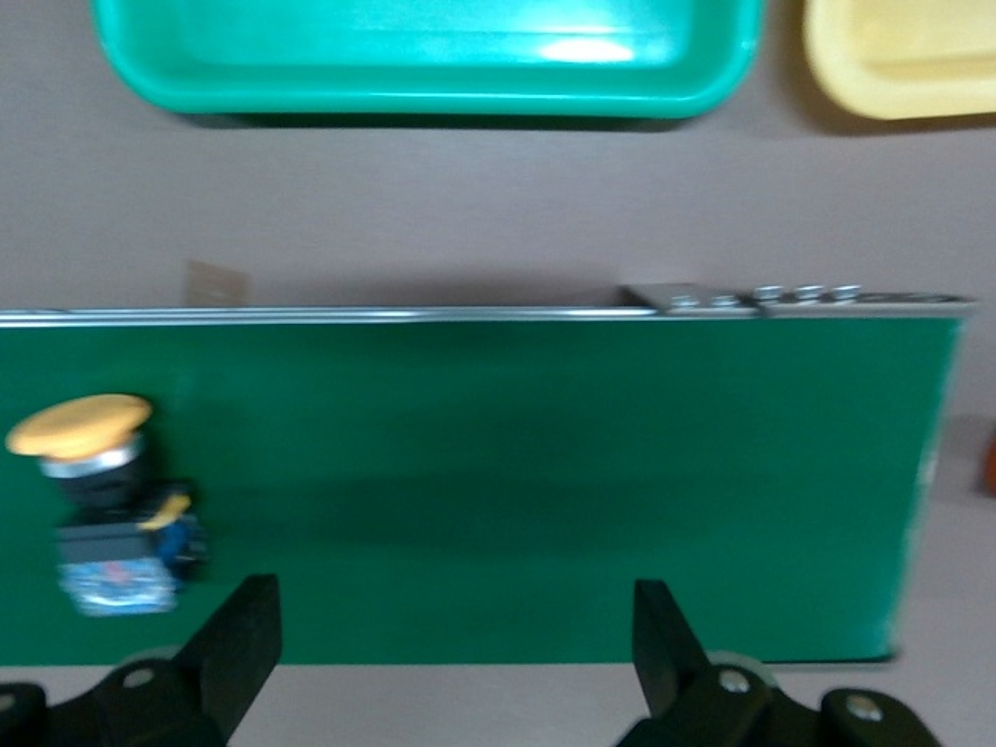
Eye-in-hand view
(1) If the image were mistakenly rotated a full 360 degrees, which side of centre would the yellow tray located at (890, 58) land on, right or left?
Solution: right
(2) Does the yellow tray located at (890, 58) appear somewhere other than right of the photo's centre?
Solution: no
